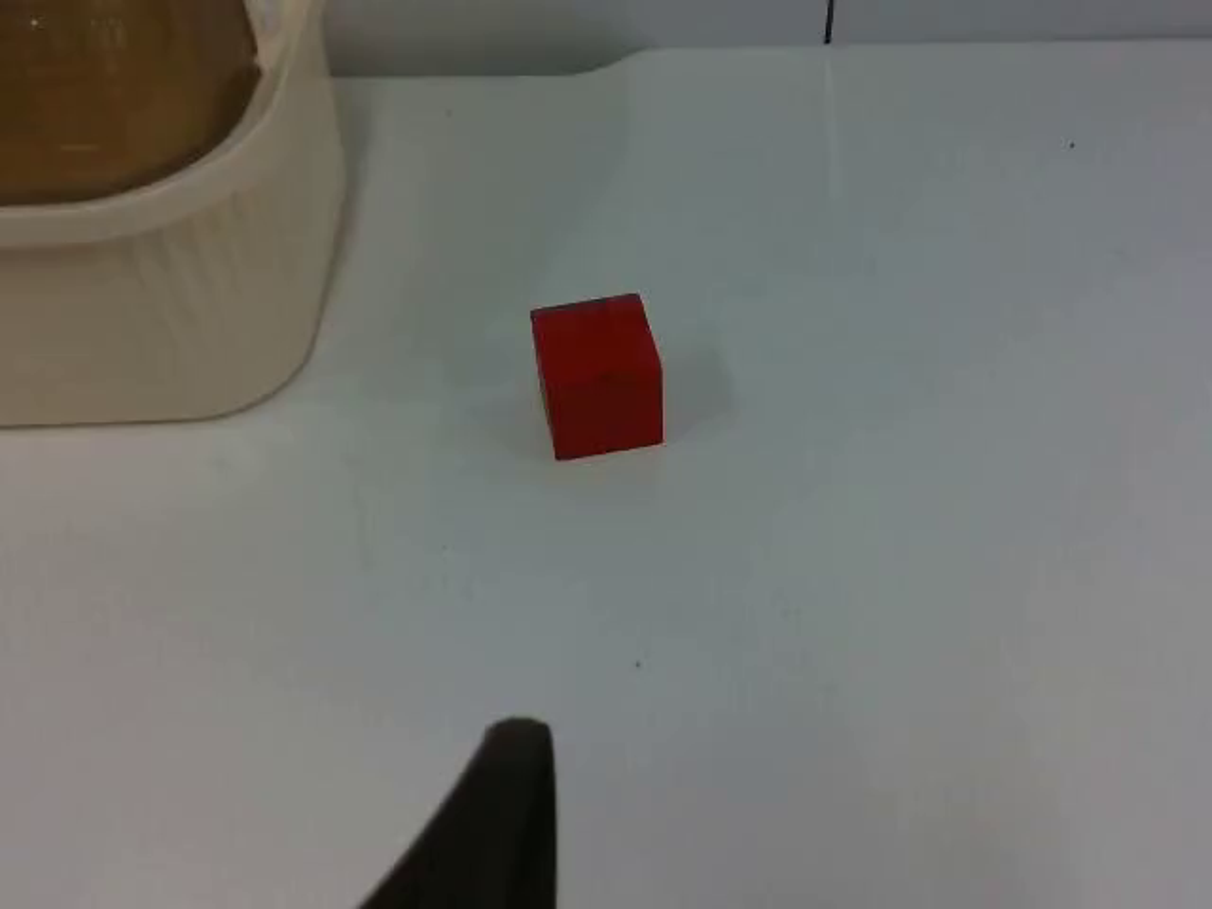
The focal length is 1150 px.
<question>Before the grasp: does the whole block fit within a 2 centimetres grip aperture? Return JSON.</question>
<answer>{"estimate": false}</answer>
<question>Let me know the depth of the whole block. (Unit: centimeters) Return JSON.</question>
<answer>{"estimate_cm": 47.1}</answer>
